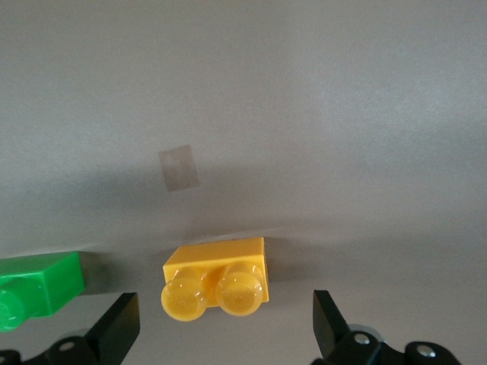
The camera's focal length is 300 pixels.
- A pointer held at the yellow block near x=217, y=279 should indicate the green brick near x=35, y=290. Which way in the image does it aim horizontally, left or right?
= left
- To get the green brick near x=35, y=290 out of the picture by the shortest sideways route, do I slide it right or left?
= left
